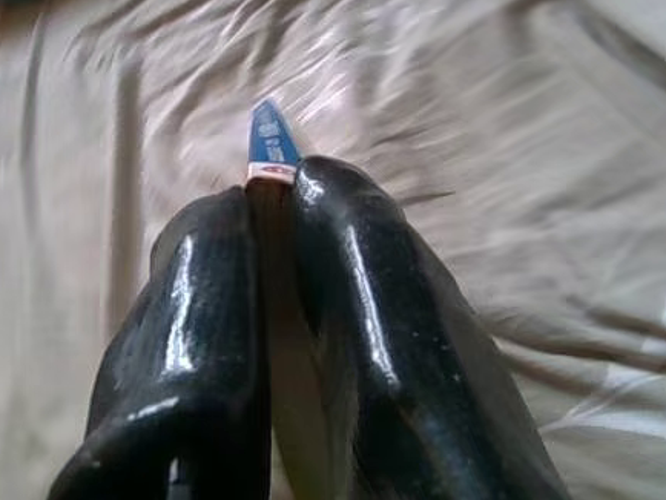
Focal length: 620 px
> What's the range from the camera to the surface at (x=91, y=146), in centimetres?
The surface at (x=91, y=146) sits about 57.1 cm away.
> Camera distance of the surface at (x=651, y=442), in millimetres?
That's 246 mm.
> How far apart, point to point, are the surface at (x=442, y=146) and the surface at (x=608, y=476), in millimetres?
Estimated: 198 mm.
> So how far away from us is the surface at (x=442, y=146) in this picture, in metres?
0.373 m or so.
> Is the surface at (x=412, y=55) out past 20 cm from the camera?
Yes.
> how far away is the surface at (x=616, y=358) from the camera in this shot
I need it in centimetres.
26.6 cm, roughly.
